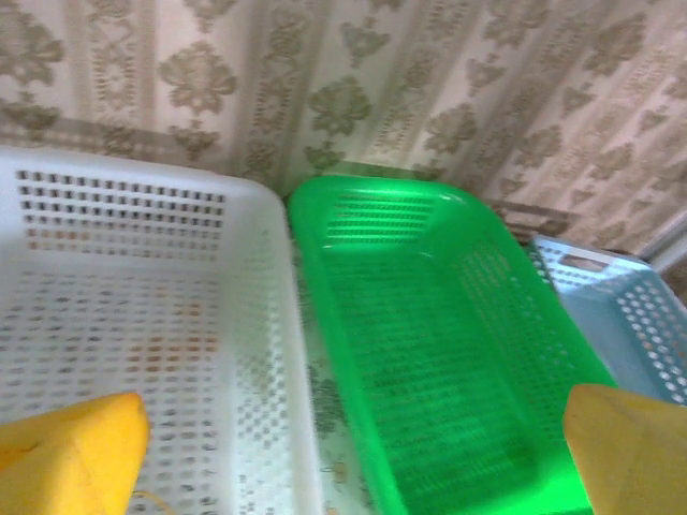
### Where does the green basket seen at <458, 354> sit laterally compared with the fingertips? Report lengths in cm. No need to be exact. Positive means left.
-12

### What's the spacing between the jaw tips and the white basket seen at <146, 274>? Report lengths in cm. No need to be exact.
37

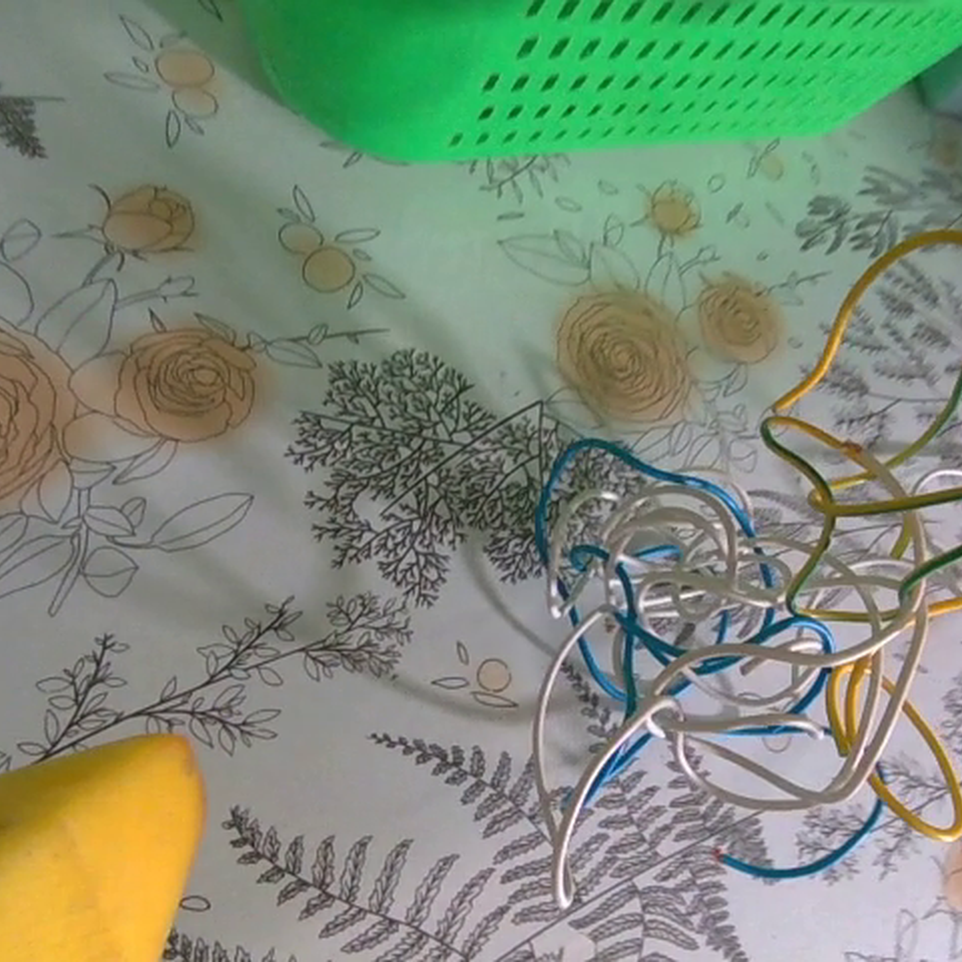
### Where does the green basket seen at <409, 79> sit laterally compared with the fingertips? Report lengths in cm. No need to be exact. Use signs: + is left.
+4

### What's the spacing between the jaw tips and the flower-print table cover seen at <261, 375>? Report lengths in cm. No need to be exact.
12

